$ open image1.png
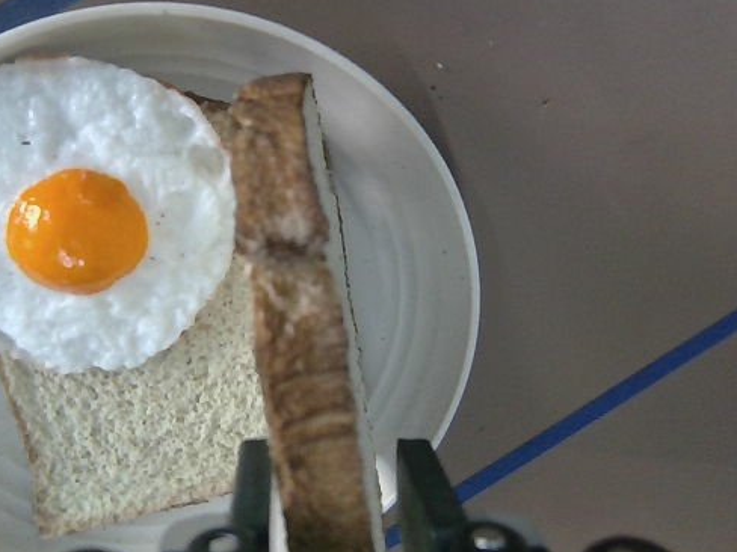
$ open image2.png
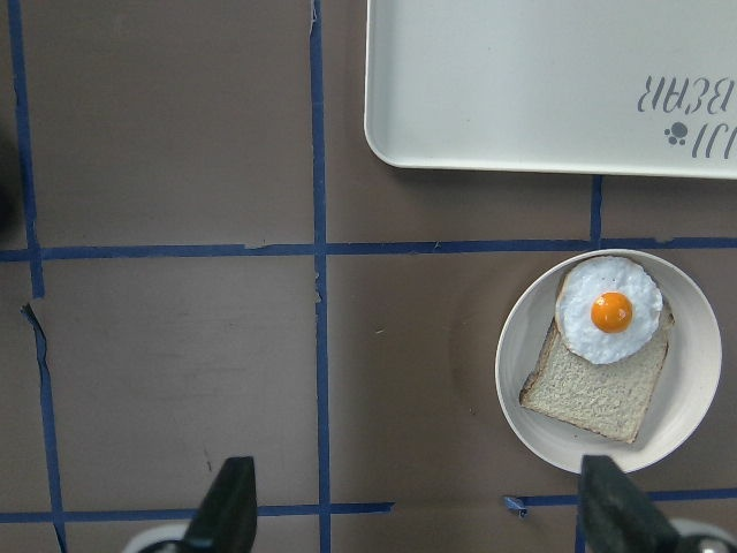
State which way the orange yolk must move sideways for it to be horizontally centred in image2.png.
left

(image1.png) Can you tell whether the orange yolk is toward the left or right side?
left

